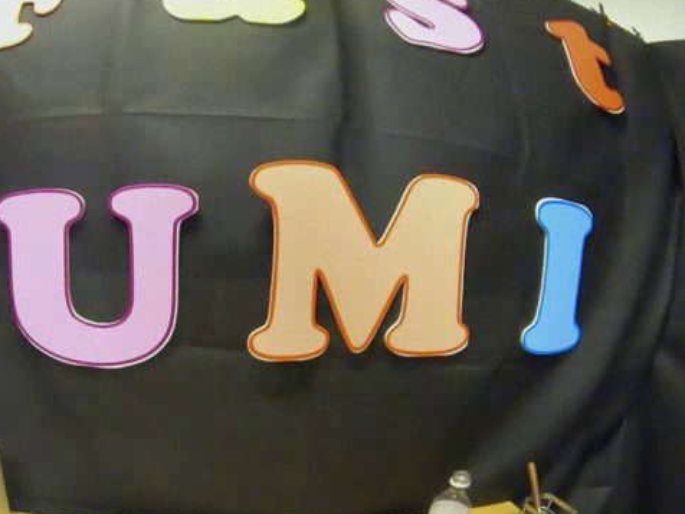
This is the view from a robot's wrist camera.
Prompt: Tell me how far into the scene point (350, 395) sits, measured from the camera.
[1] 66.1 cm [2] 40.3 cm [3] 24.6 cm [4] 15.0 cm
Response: [1]

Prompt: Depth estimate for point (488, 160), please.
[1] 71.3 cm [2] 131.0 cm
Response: [1]

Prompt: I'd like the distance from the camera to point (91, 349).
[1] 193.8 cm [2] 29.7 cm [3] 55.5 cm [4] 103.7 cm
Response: [3]

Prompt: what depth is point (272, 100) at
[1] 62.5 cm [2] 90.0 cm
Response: [1]

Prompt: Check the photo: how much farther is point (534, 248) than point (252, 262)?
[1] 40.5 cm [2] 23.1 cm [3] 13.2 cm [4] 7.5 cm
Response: [3]

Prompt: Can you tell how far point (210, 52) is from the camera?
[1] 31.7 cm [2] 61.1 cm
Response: [2]

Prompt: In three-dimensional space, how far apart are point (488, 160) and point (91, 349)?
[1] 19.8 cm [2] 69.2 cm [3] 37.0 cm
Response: [2]

